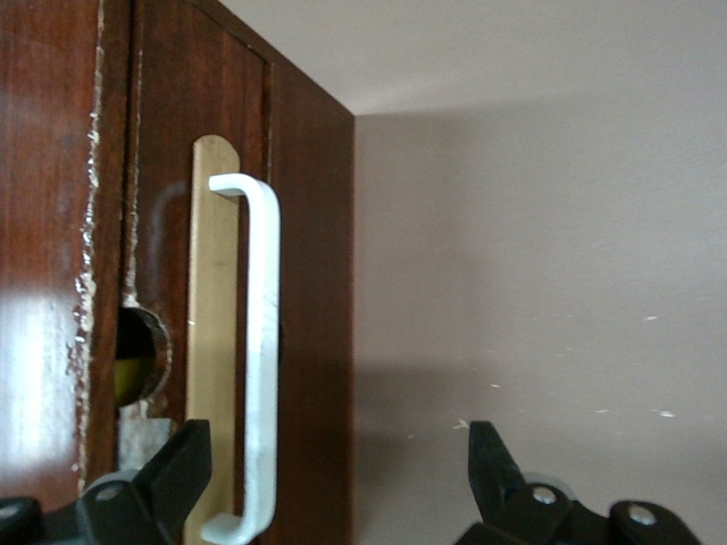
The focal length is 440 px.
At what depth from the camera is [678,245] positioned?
0.257 meters

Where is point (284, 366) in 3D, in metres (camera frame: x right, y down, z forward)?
(-0.049, 0.053, 0.263)

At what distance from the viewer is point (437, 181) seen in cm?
32.3

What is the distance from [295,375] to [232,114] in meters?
0.155

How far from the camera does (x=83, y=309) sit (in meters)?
0.157

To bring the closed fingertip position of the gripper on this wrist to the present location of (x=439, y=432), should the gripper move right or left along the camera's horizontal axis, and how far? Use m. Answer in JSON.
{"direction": "right", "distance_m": 0.062}

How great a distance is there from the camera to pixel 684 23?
0.262m

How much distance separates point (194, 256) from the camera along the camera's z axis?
0.197 metres

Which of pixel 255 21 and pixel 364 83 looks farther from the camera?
pixel 255 21

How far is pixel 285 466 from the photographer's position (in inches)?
10.25

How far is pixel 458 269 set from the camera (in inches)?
12.33

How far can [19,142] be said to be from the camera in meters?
0.179

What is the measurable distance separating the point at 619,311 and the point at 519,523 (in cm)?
21.4

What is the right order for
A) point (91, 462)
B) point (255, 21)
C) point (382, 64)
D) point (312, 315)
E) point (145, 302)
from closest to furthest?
point (91, 462) < point (145, 302) < point (312, 315) < point (382, 64) < point (255, 21)

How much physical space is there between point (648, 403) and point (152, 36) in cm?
32.0

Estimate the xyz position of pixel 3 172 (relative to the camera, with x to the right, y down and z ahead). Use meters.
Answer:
(-0.152, -0.044, 0.183)

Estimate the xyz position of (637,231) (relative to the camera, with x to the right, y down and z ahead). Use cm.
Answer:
(16.5, -2.8, 26.6)

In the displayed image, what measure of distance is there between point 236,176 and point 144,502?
0.445 feet

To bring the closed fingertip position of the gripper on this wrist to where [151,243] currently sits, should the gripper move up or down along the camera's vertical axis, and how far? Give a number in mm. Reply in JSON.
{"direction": "up", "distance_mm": 76}

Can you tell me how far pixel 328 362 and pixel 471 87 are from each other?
0.728 feet

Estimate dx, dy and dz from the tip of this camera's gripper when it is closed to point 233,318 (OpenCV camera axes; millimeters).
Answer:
(-56, -42, 53)

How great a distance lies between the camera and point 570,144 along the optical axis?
28.5 centimetres

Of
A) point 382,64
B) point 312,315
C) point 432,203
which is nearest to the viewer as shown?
point 312,315

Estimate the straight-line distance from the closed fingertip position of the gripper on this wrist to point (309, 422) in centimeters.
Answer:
13.0

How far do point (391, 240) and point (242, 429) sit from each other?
17.7 cm

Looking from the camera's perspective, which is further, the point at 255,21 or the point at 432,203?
the point at 255,21

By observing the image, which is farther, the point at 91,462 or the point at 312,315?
the point at 312,315
